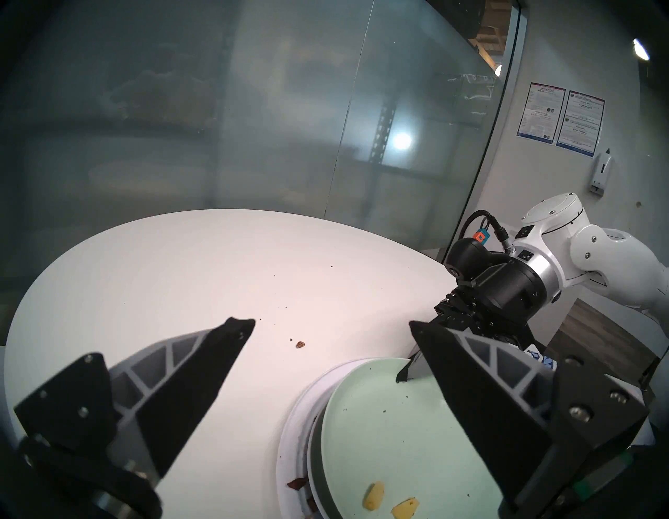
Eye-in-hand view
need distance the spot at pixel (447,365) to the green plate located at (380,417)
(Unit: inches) ~7.2 inches.
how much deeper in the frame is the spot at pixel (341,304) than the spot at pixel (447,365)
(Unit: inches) ~14.1 inches.
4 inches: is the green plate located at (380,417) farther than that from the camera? Yes.
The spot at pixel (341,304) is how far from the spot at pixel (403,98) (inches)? ~42.6 inches.
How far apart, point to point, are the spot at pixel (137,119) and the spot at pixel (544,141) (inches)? ~87.0 inches.
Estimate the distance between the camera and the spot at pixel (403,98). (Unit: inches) ~43.0 inches.
